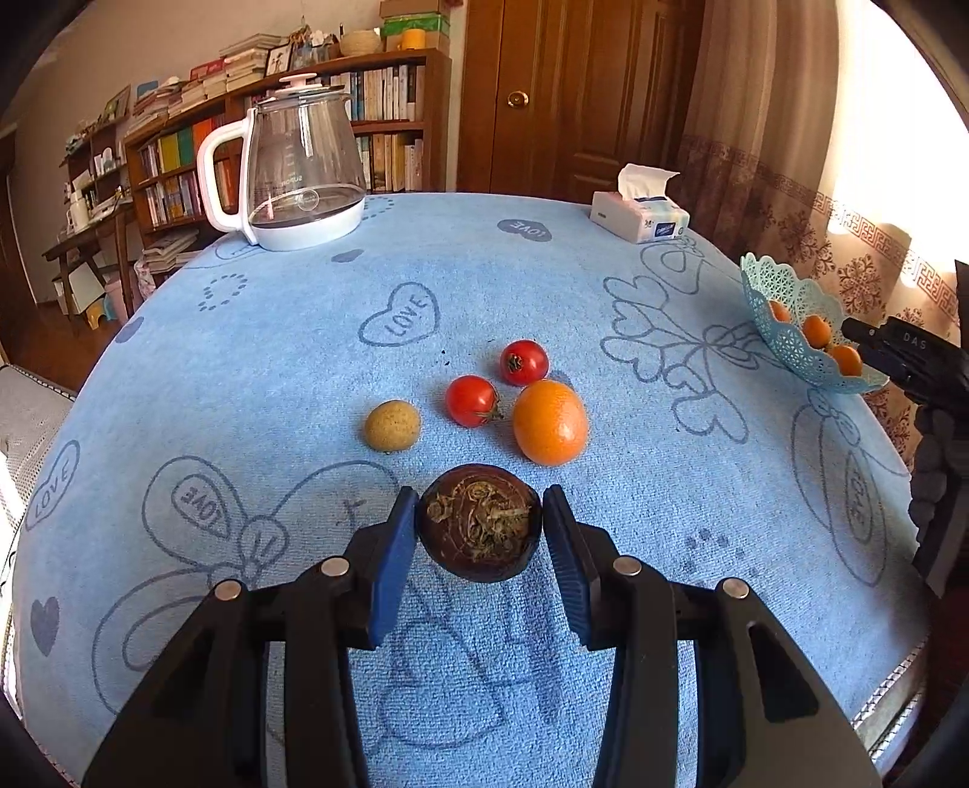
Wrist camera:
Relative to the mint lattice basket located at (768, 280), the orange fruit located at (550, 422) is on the left in the image.
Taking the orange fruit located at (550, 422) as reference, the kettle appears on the left side in the photo.
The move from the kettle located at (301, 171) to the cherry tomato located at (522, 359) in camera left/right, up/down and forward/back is 22 centimetres right, 23 centimetres down and 10 centimetres back.
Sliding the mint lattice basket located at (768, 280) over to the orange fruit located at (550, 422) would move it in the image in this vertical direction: down.
